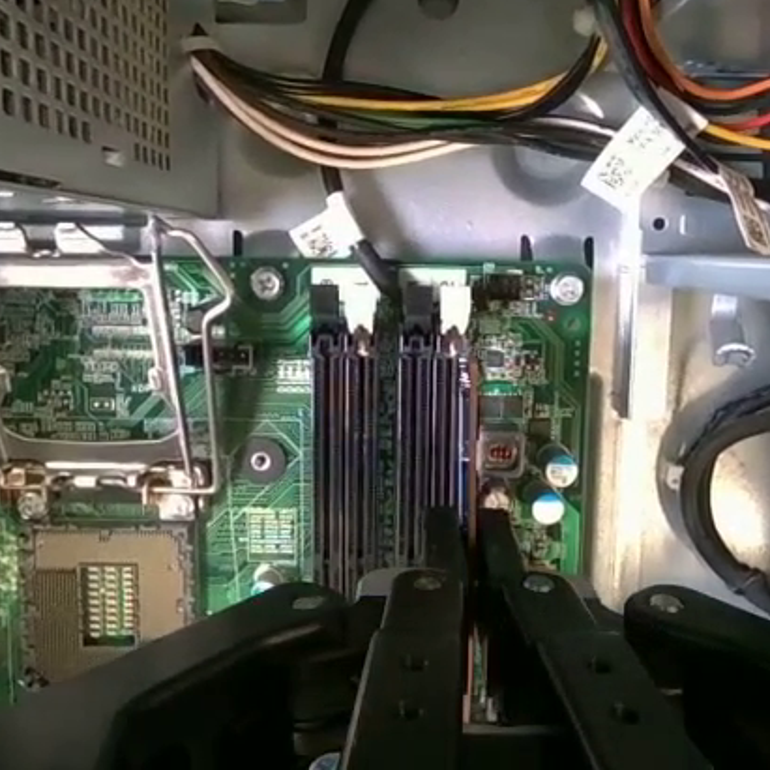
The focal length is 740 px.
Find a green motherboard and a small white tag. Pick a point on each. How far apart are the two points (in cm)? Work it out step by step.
Green motherboard: at (90, 577), depth ≈ 18.2 cm
Small white tag: at (328, 235), depth ≈ 18.0 cm
Offset across the image ≈ 10.3 cm
Depth offset = 18.2 - 18.0 = 0.2 cm
Total distance = √(offset across the image² + depth offset²) = √(10.3² + 0.2²) = 10.3 cm
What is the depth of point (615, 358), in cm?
19.1
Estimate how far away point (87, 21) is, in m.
0.104
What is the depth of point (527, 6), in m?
0.182
